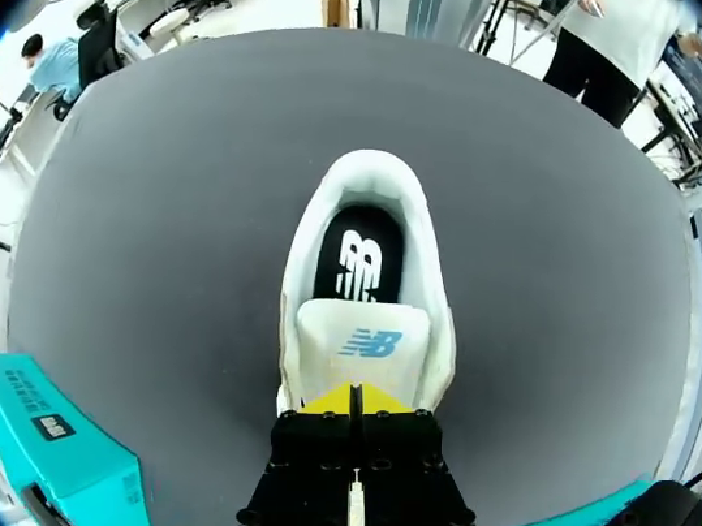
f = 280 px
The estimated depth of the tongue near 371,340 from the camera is 5.1in.
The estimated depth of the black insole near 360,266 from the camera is 7.5in.
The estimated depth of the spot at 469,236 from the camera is 9.5in.
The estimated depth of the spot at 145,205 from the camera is 10.0in.
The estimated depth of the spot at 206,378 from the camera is 8.3in.
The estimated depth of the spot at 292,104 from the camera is 11.1in.
